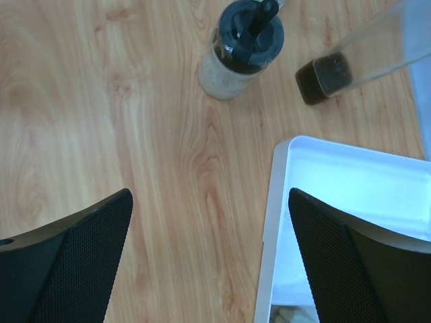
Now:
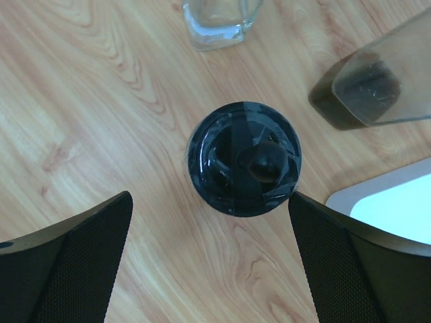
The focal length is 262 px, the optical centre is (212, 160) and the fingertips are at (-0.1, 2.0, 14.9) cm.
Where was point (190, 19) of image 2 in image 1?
out of view
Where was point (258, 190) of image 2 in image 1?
[248, 55]
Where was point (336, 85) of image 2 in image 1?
[316, 60]
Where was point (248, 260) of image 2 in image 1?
[207, 153]
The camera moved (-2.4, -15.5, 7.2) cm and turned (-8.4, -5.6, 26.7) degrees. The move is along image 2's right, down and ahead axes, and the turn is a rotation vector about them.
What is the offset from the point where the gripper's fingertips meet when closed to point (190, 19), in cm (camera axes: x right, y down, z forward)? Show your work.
In image 1: out of view, so can't triangulate
Depth by eye ≈ 21.4 cm
Right of the camera = (x − centre x) × depth ÷ focal length = (190 − 212) × 21.4 ÷ 262 = -1.8 cm
Down from the camera = (y − centre y) × depth ÷ focal length = (19 − 160) × 21.4 ÷ 262 = -11.5 cm
From the fingertips = (right, down, depth) − fingertips = (-1.8, -11.5, 21.4) − (-0.1, 2.0, 14.9) = (-1.7, -13.5, 6.5) cm
Between the fingers? no
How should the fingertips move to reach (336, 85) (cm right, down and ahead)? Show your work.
In image 1: (316, 60)
Lens distortion: small
Corrected for the turn = (316, 60) rotated by (8.4, 5.6, -26.7) degrees = (283, -39)
Parallax in y = -39 − 85 = -124 px
Pixels from centre = -39 − 160 = -199 px
Depth = (focal length × move down − pixels from centre × move ahead) ÷ parallax = (262 × (-15.5) − (-199) × 7.2) ÷ (-124) = (-4061 − (-1432.8)) ÷ (-124) = -2628.2 ÷ (-124) = 21.2 cm
Right of the camera = (x − centre x) × depth ÷ focal length = (336 − 212) × 21.2 ÷ 262 = 10.0 cm
Down from the camera = (y − centre y) × depth ÷ focal length = (85 − 160) × 21.2 ÷ 262 = -6.1 cm
From the fingertips = (right, down, depth) − fingertips = (10.0, -6.1, 21.2) − (-0.1, 2.0, 14.9) = (10.1, -8.1, 6.3) cm
Between the fingers? no
